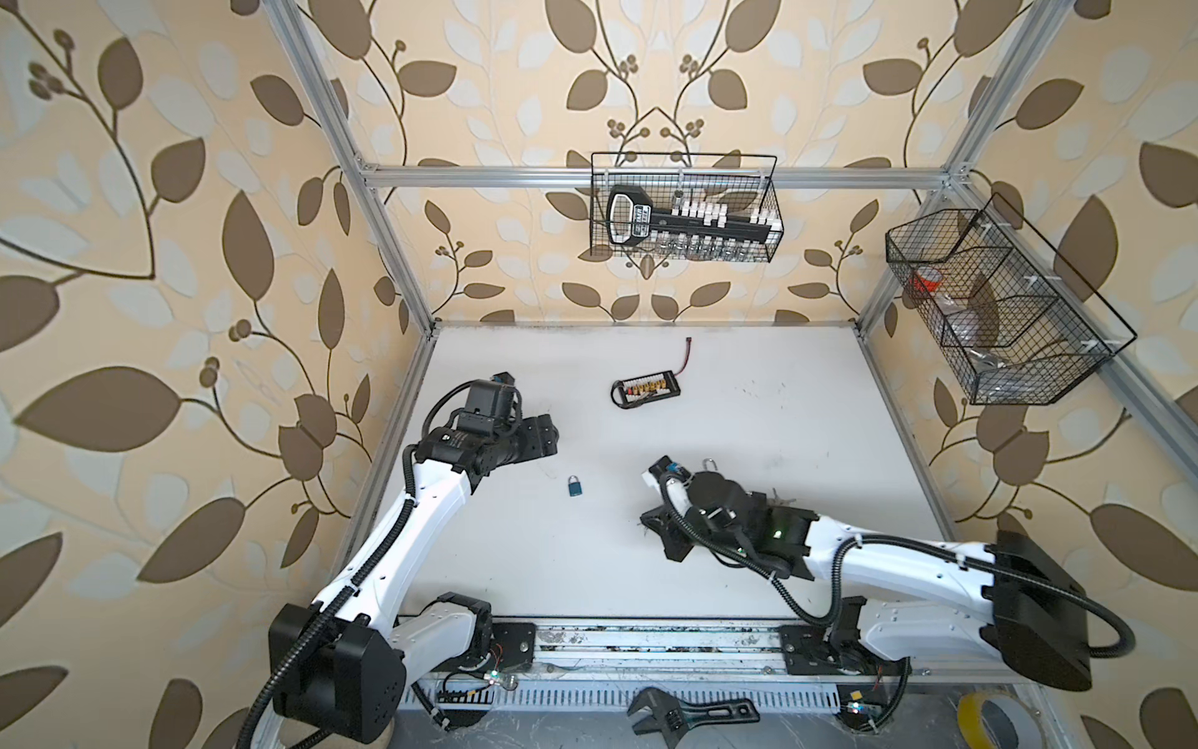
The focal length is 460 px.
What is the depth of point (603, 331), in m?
1.227
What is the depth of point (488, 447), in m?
0.576
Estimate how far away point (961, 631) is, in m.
0.501
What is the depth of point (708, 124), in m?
0.868
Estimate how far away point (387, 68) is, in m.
0.809
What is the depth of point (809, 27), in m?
0.757
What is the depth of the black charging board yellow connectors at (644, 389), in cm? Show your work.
True span ≈ 16.5 cm
Edge pixels: (611, 397), (678, 381)
Apparent span = sqrt((678 - 611)^2 + (397 - 381)^2) = 69 px
Distance from the camera = focal length * true span / apparent span = 460 * 16.5 / 69 = 110.0 cm
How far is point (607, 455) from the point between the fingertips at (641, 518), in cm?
12.8
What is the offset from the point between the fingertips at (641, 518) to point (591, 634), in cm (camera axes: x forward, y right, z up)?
-0.1, -8.3, -19.5
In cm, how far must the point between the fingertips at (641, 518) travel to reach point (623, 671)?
23.6
